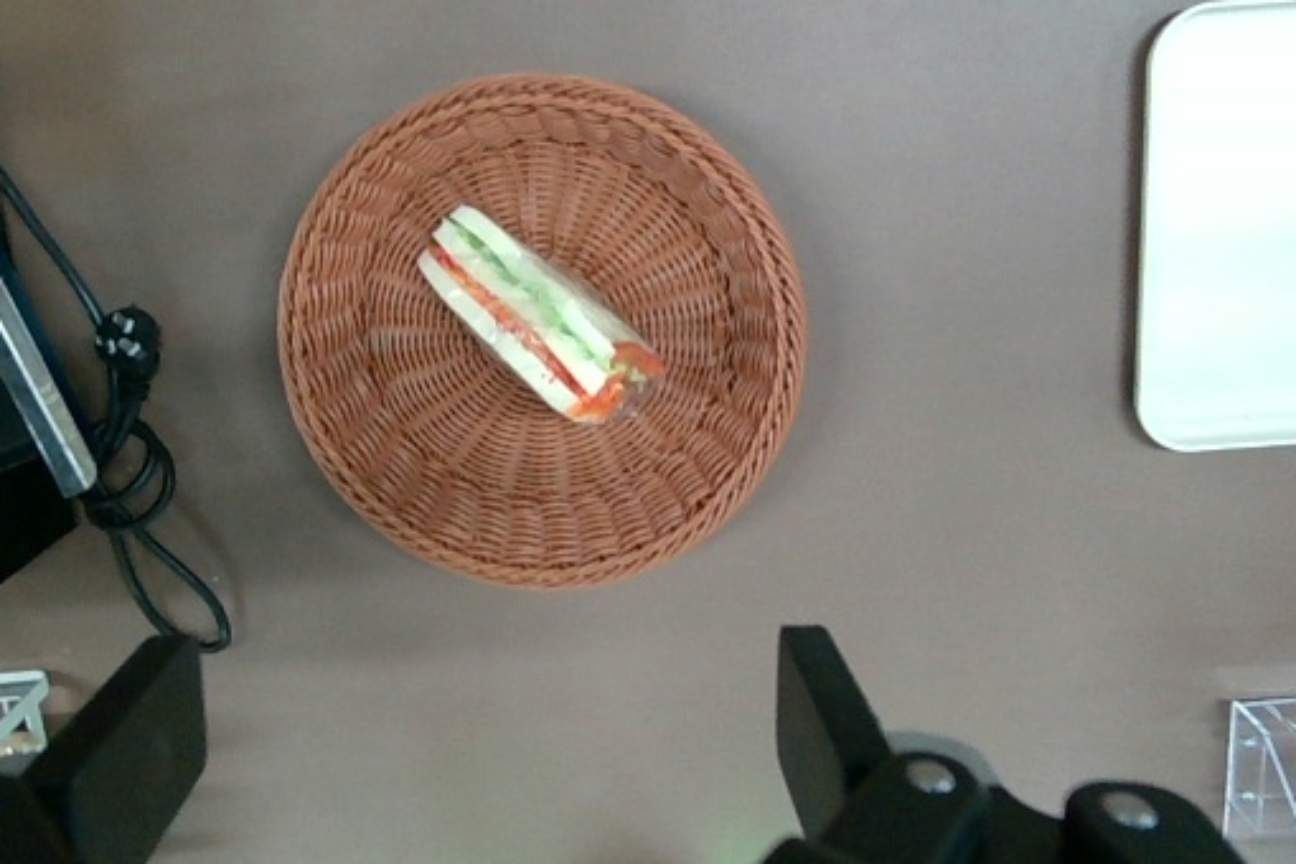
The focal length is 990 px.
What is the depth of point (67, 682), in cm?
66.2
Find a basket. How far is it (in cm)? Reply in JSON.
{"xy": [372, 428], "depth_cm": 58.7}
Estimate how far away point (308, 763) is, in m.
0.670
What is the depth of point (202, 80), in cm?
57.4
